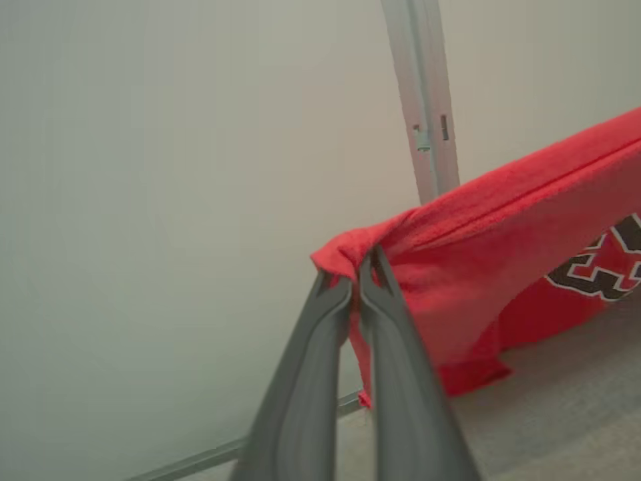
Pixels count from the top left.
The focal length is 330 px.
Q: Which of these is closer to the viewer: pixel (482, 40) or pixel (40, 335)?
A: I'd say pixel (482, 40).
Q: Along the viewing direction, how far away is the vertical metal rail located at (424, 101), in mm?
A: It's roughly 389 millimeters from the lens.
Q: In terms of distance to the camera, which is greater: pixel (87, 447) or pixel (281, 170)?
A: That would be pixel (87, 447).
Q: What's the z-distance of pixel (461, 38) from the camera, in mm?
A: 368 millimeters.
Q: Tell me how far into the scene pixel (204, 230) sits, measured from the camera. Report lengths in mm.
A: 414 millimeters.
